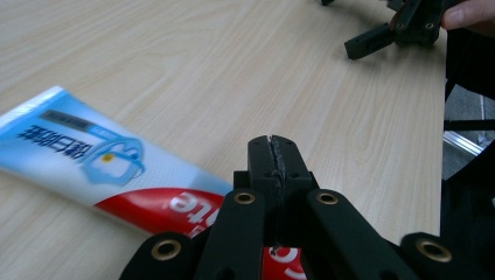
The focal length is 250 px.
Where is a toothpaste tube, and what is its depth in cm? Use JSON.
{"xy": [69, 149], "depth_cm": 12.5}
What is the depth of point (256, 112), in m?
0.20
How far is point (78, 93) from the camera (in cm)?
16.5
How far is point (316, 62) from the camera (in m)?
0.25
